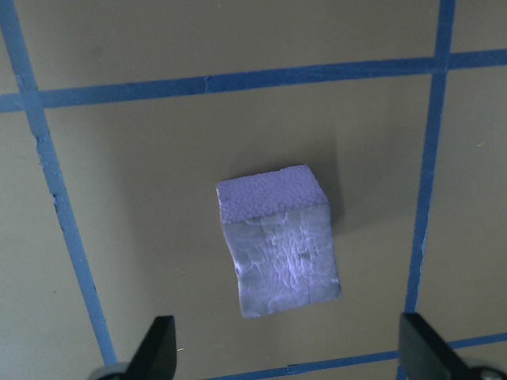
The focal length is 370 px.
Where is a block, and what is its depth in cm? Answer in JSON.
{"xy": [275, 213], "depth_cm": 18.7}
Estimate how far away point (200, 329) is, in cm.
28.0
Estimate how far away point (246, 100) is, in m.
0.22
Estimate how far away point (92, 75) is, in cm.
20.4
